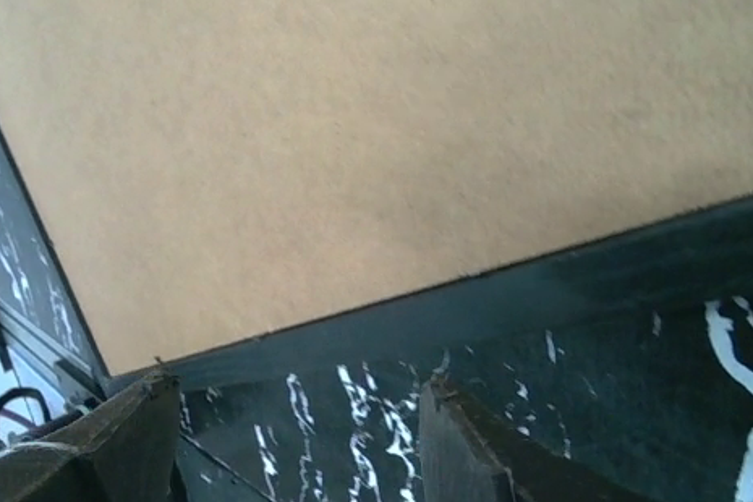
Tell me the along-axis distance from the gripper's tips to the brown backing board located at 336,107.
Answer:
Around 0.083 m to go.
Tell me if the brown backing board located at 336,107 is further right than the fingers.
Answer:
yes
